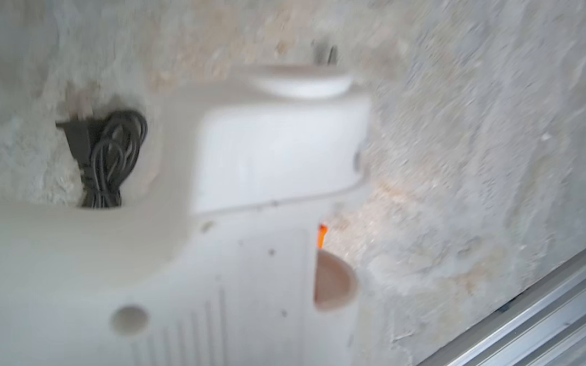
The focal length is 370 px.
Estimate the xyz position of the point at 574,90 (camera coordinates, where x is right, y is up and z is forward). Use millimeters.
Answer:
(209, 64, 287)

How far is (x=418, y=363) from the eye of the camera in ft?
0.997

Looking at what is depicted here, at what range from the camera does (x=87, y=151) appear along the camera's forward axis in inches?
8.44

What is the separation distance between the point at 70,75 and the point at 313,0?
15.6 centimetres

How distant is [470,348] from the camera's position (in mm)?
308

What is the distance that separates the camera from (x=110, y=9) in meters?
0.217

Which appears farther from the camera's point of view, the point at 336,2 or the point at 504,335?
the point at 504,335

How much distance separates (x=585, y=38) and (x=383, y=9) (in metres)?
0.157

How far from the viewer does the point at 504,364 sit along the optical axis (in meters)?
0.316

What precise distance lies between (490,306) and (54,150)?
0.342 m

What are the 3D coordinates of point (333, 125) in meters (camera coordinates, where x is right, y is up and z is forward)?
(0.005, 0.007, 0.051)

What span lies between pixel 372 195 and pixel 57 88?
215 millimetres

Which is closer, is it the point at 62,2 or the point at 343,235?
the point at 62,2

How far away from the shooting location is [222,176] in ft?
0.152

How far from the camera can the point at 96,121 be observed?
0.713ft

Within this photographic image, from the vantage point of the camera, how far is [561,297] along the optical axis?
316 millimetres

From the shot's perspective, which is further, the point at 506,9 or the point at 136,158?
the point at 506,9
